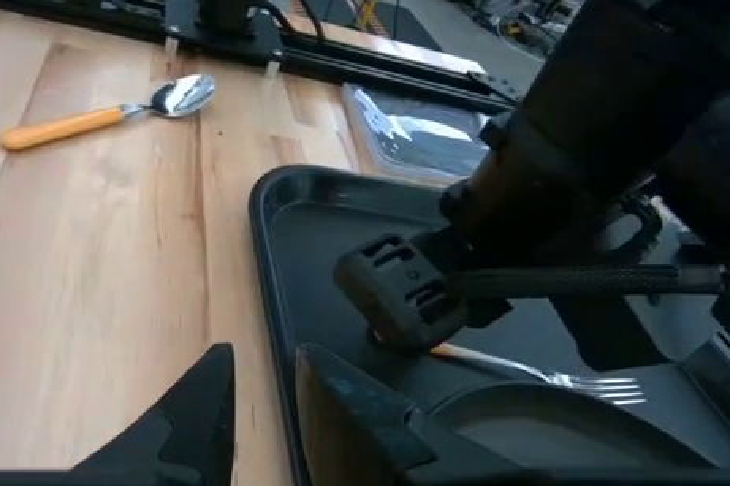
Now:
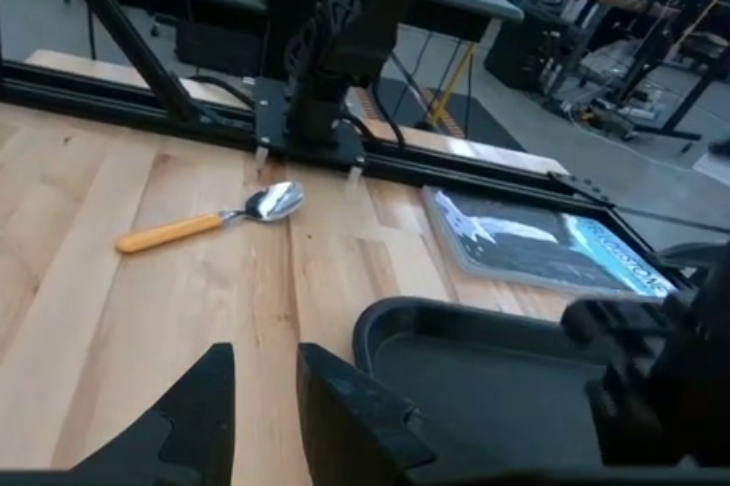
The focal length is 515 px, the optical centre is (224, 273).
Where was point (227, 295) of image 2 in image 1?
[127, 194]
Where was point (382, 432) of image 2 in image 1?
on the gripper
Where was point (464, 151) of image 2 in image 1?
[386, 48]
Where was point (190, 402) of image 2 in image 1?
on the gripper
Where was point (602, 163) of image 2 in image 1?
[524, 79]
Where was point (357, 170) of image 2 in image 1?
[274, 64]
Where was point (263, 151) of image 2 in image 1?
[173, 42]
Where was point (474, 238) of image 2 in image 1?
[390, 135]
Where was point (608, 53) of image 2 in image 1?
out of view
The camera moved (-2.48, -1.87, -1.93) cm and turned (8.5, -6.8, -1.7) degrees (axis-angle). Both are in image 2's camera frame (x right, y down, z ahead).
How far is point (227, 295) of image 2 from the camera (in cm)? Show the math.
Same point in image 1: (127, 194)
Lens distortion: small
Corrected for the turn = (127, 194) rotated by (-8.5, 6.8, 1.7) degrees = (191, 270)
Parallax in x = 191 − 227 = -36 px
Pixels from centre = 191 − 224 = -33 px
Depth = (focal length × move right − pixels from centre × move ahead) / parallax = (515 × (-2.48) − (-33) × (-1.93)) / (-36) = (-1277.2 − 63.69) / (-36) = -1340.89 / (-36) = 37.2 cm
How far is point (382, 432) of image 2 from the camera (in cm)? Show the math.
Same point in image 1: it moves with the camera, so can't triangulate
Depth ≈ 6.9 cm
